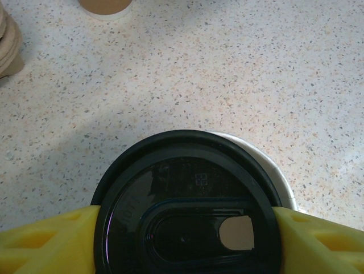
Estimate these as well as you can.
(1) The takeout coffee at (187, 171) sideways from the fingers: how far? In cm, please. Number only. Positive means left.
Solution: -0.1
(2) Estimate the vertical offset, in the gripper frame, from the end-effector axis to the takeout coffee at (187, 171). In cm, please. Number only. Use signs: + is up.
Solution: +2.1
